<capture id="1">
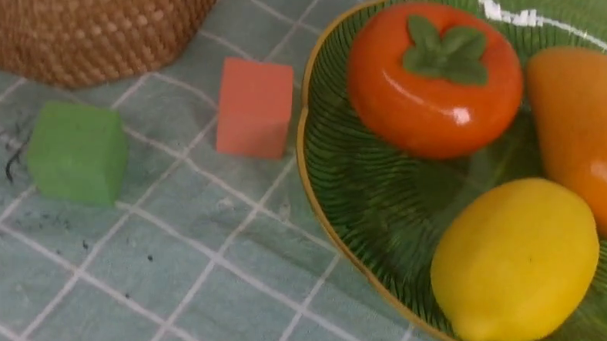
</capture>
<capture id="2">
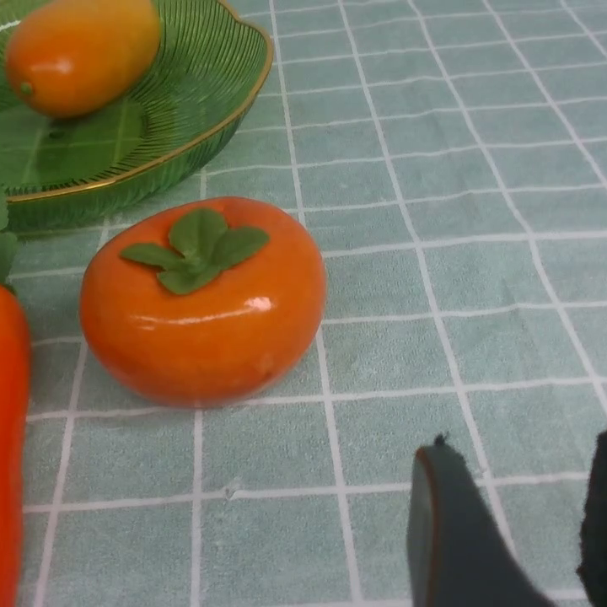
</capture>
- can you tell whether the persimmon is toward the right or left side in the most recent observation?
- left
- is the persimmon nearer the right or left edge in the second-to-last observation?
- right
